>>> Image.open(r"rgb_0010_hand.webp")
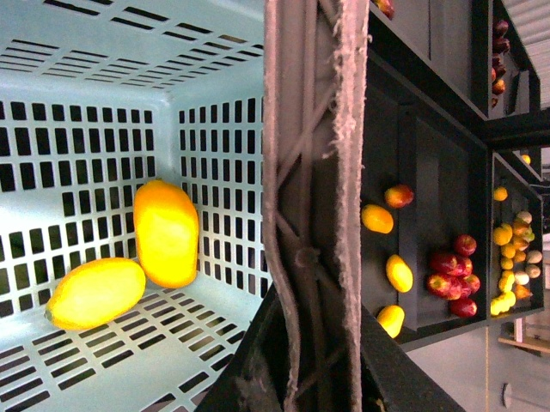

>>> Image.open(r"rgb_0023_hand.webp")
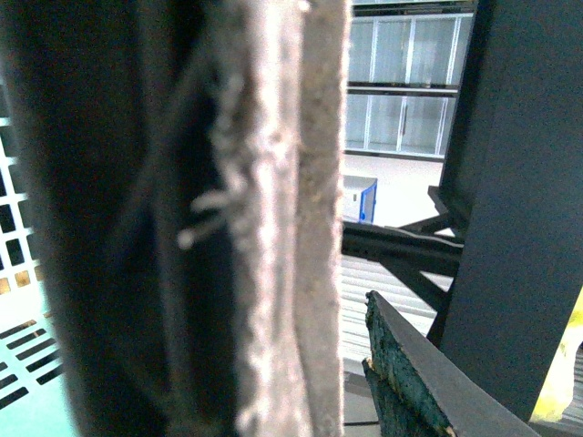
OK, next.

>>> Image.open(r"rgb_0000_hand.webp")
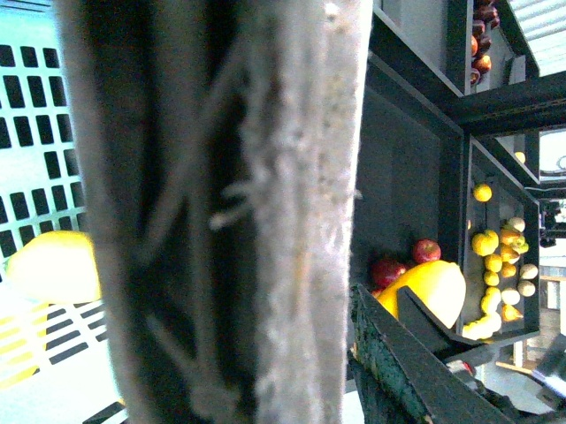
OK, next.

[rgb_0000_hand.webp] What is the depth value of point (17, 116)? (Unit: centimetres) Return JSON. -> {"value_cm": 25.0}
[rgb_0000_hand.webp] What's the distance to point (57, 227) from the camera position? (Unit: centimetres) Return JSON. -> {"value_cm": 27.7}
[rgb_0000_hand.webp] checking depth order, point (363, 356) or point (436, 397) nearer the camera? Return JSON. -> {"value": "point (436, 397)"}
